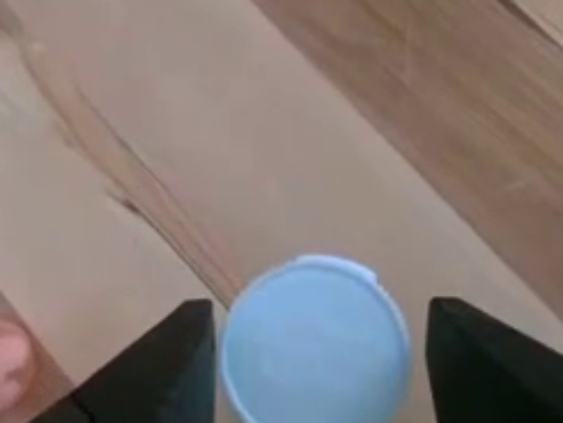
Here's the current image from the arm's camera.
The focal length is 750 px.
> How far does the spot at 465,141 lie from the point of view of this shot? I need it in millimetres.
171 mm.
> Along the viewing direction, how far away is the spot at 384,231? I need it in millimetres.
168 mm.
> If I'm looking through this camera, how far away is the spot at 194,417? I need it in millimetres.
84 mm.
